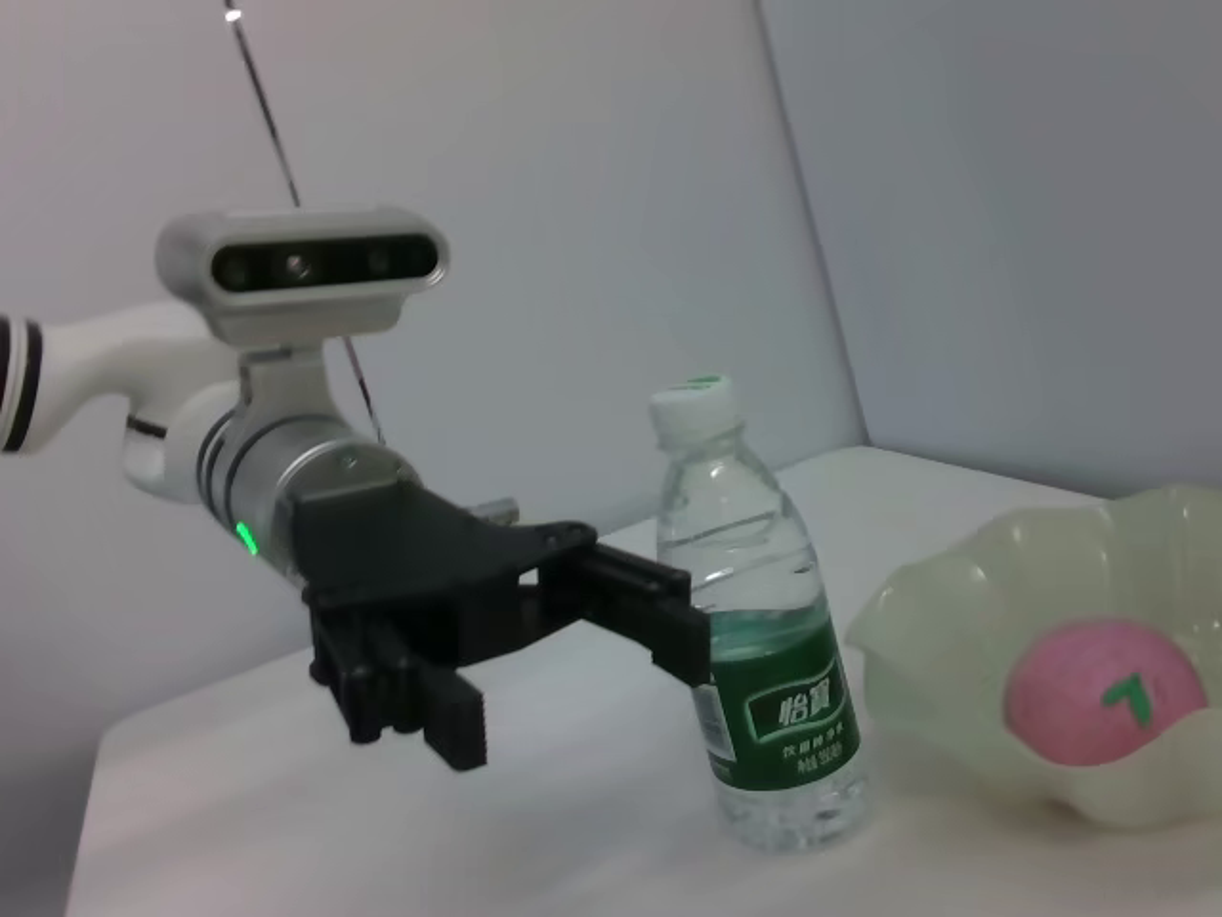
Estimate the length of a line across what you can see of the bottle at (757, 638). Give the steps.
Actual span ≈ 17.9 cm
Opposite edges: (694, 379), (808, 848)
Apparent span = √((808 − 694)² + (848 − 379)²) = 483 px
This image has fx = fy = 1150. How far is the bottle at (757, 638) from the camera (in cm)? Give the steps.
Distance = focal length × actual span ÷ apparent span = 1150 × 17.9 ÷ 483 = 42.6 cm
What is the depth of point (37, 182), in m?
0.736
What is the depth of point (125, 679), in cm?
80.5
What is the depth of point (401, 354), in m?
0.836
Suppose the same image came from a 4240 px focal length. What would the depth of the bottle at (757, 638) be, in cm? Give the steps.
Distance = focal length × actual span ÷ apparent span = 4240 × 17.9 ÷ 483 = 157.1 cm
